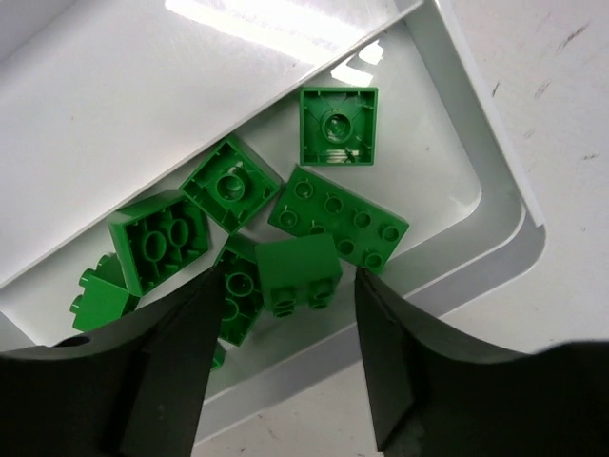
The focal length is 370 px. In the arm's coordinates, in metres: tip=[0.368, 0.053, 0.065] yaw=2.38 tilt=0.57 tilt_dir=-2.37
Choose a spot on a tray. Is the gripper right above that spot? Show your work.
Tray: at (447, 171)
Going straight down, the gripper lands at: (289, 275)
Error right in the picture ~ 0.079 m
Error up in the picture ~ 0.035 m
Picture right, in the arm's axes = (cos(yaw), sin(yaw)) = (cos(2.38), sin(2.38)) = (-0.724, 0.690)
Picture up, in the arm's axes = (-sin(yaw), cos(yaw)) = (-0.690, -0.724)
Move = error right * picture right + error up * picture up = 0.079 * (-0.724, 0.690) + 0.035 * (-0.690, -0.724) = (-0.081, 0.029) m
Goal = tip + move = (0.368, 0.053) + (-0.081, 0.029) = (0.287, 0.082) m
Length of the move = sqrt((-0.081)**2 + 0.029**2) = 0.086 m
Lined up (within 0.02 m)? 0.086 >= 0.02, so no
